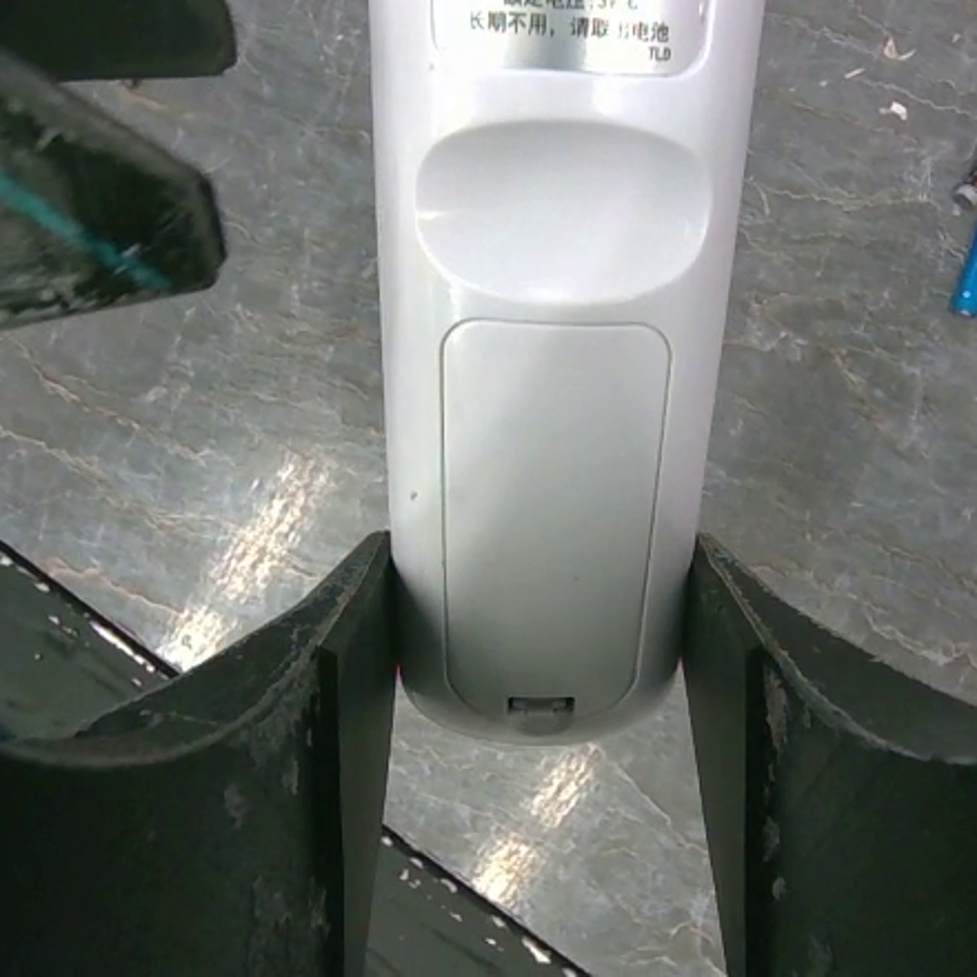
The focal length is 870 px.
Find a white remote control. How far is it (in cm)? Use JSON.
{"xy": [565, 61], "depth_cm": 8.8}
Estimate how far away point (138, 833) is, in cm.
5.0
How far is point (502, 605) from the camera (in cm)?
11.7
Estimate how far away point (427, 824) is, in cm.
34.0
